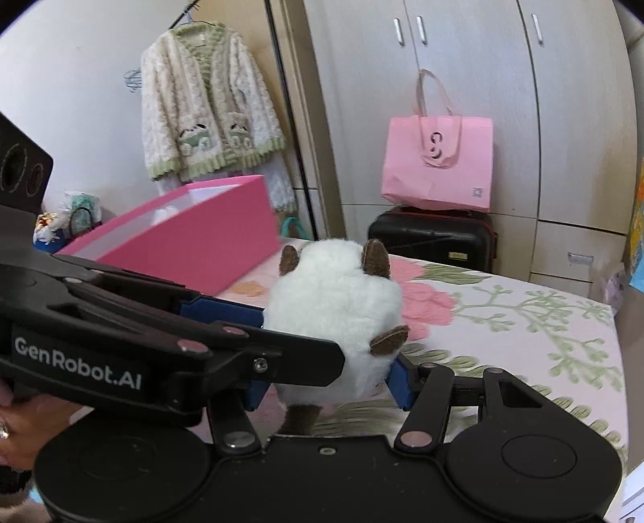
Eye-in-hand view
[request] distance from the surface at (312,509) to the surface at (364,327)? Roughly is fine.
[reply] about 3 in
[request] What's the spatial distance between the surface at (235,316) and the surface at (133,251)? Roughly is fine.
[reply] about 7 in
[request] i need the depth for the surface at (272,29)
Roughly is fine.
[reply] about 24 in
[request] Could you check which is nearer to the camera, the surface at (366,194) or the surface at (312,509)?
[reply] the surface at (312,509)
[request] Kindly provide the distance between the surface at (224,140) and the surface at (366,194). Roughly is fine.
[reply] about 22 in
